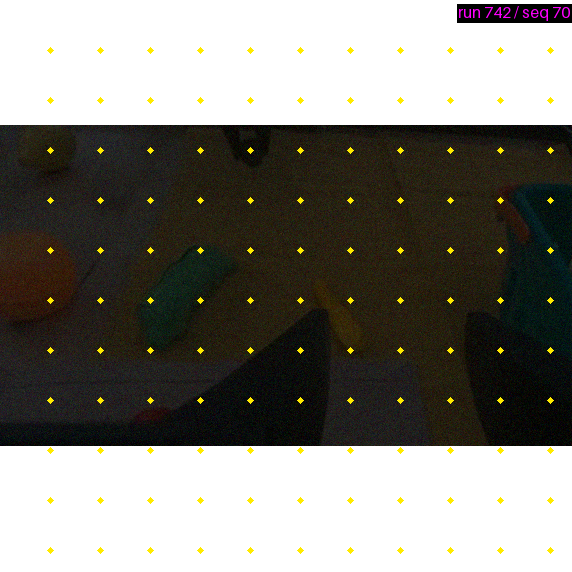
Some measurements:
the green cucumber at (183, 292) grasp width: 0.030 metres
